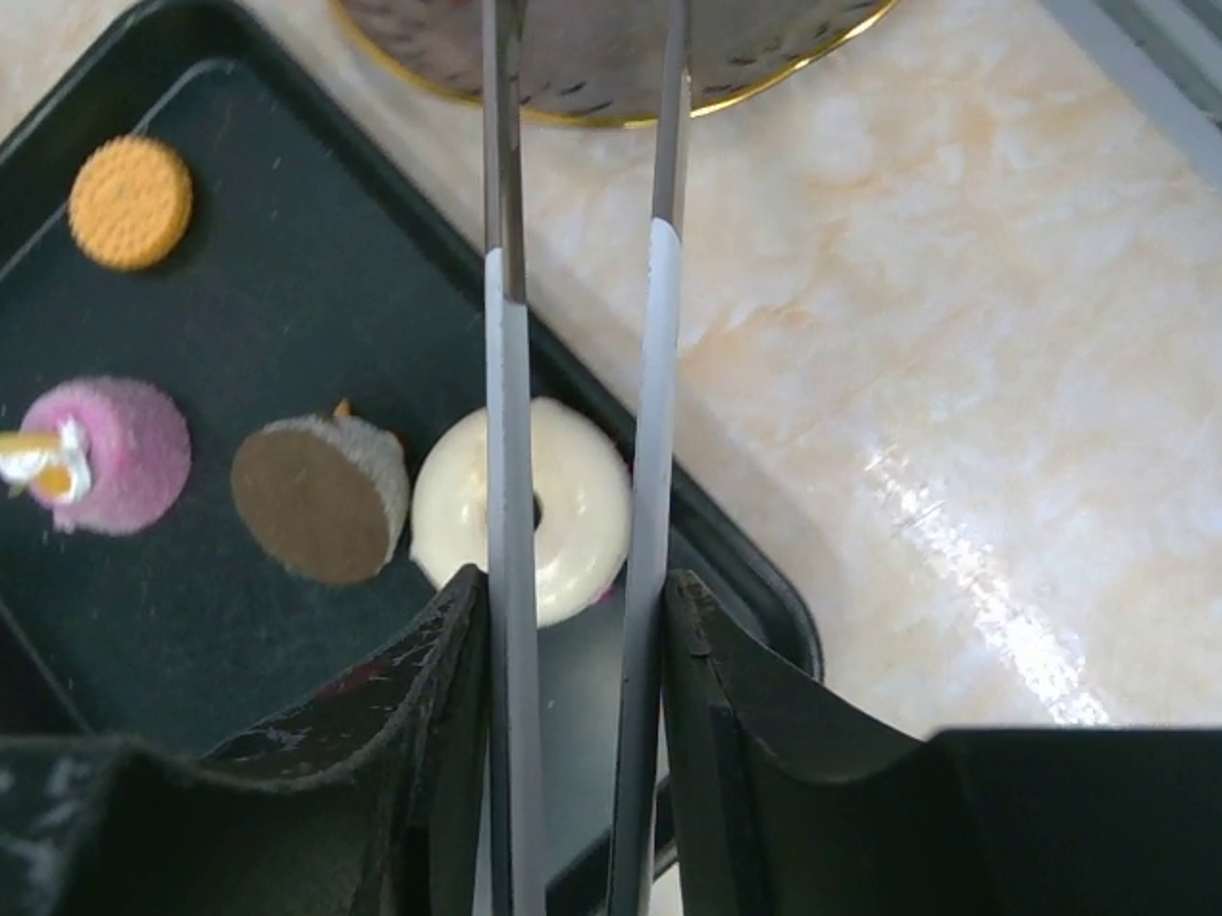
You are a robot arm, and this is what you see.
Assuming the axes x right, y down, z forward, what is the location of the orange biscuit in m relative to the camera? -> (-0.175, -0.102, 0.305)
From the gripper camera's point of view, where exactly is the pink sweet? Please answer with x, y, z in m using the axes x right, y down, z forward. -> (-0.165, -0.017, 0.285)
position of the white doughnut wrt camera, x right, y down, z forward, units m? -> (-0.008, 0.004, 0.244)
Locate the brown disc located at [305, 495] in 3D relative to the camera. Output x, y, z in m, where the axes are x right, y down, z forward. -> (-0.093, 0.009, 0.255)
